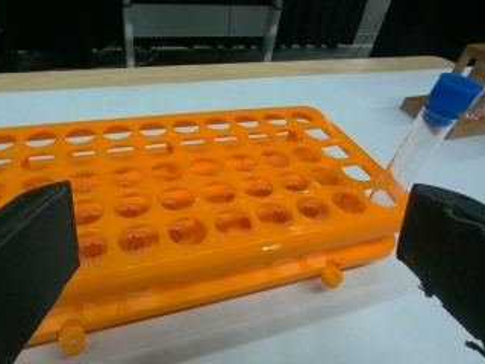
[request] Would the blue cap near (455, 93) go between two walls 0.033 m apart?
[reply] Yes.
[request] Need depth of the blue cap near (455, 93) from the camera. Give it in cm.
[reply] The depth is 13.6 cm.
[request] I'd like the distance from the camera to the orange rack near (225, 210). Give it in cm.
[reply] It's roughly 16.5 cm from the lens.
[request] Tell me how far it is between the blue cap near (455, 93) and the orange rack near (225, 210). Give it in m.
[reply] Straight line: 0.111 m.
